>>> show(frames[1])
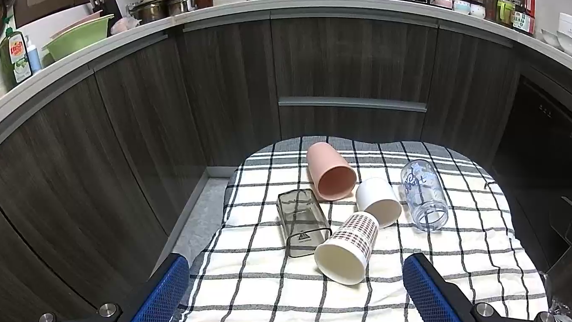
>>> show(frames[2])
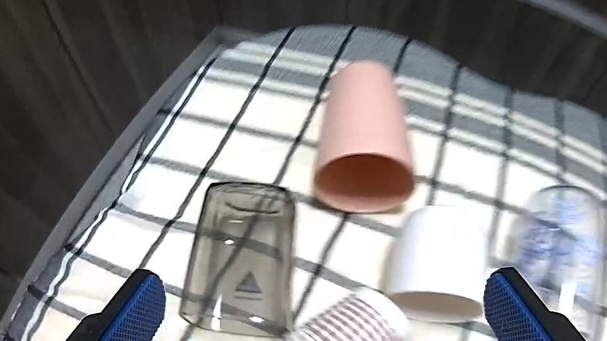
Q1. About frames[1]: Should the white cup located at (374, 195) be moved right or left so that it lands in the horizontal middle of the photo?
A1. left

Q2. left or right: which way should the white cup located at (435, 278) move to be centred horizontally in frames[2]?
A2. left

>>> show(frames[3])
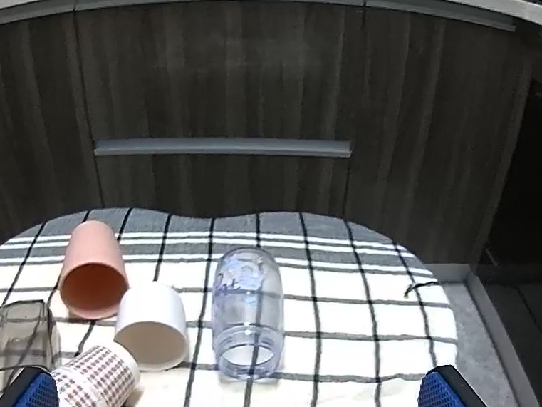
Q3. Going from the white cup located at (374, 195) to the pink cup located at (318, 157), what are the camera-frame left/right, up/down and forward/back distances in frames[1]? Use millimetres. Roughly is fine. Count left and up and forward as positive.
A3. (78, 65, 85)

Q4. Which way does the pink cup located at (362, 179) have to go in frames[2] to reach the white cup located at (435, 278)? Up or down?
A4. down

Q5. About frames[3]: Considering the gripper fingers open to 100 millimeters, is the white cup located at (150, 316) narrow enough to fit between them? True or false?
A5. True.

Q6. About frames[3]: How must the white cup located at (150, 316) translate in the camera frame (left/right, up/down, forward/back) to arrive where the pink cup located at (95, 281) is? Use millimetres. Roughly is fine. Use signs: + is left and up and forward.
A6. (81, 21, 94)

